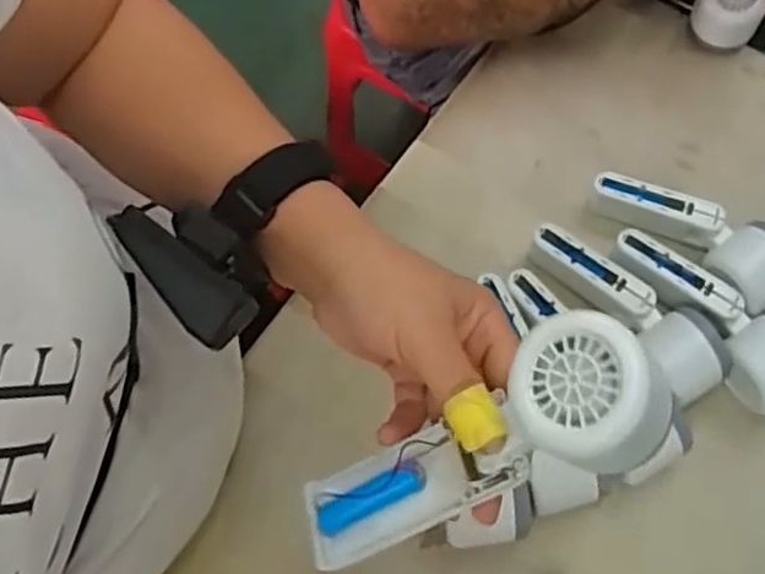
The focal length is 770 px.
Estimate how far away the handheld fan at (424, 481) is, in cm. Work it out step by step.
Endpoints: (306, 504), (664, 377)
Real size ≈ 16.2 cm
Size in the image = √((664 - 306)² + (504 - 377)²) = 380 px
Distance = focal length × real size / size in the image = 770 × 16.2 / 380 = 32.8 cm
